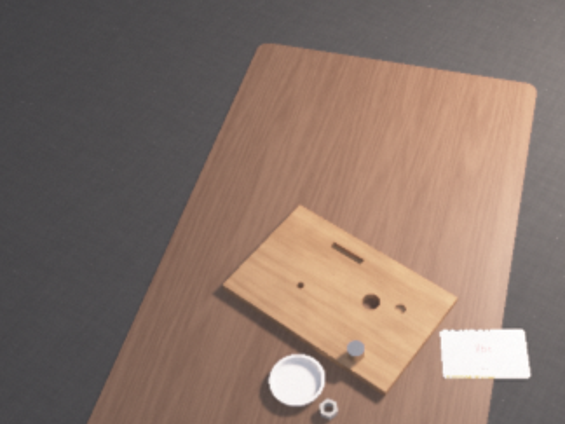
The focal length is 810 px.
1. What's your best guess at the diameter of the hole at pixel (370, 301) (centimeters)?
2
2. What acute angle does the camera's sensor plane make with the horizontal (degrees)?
38
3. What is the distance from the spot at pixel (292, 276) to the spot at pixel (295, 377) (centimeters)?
12
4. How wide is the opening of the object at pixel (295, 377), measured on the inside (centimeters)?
5
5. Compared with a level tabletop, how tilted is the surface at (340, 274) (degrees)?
0
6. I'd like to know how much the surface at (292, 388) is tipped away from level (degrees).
1
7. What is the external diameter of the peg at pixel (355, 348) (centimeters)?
2
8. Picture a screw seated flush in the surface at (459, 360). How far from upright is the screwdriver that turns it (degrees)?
0
